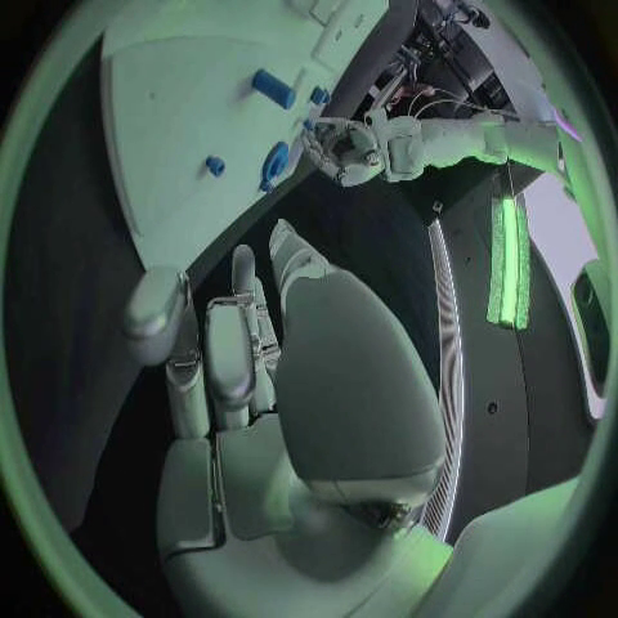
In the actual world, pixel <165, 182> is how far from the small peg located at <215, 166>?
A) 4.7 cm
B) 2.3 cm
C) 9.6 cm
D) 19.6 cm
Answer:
A
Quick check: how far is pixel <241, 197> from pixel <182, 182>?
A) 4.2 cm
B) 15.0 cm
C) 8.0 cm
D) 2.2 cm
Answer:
B
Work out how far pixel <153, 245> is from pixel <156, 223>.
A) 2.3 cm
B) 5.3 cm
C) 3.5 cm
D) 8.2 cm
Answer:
A
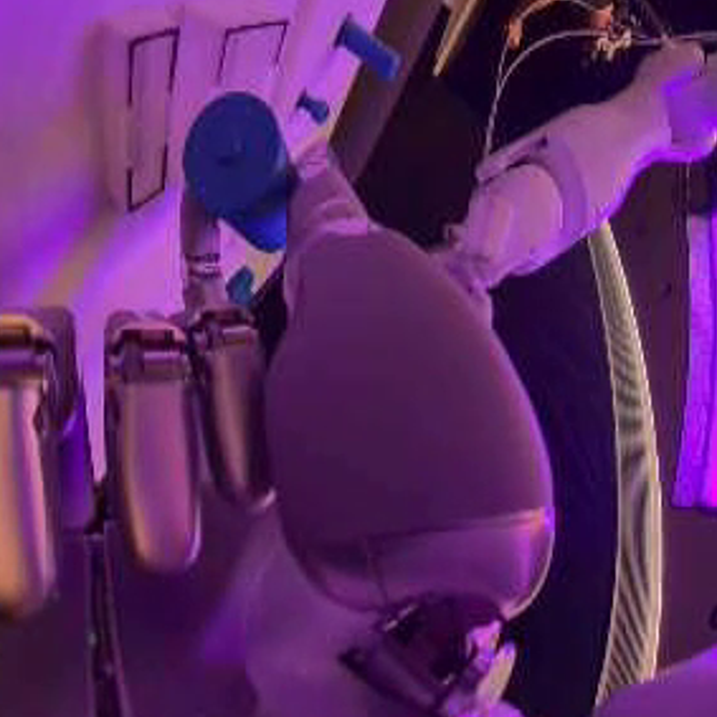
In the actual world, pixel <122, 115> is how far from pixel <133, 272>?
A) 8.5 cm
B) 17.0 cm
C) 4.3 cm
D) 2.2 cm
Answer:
A
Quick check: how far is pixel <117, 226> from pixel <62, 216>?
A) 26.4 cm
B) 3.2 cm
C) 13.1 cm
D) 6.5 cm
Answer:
B
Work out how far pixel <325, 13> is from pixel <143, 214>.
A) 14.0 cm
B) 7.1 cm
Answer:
A
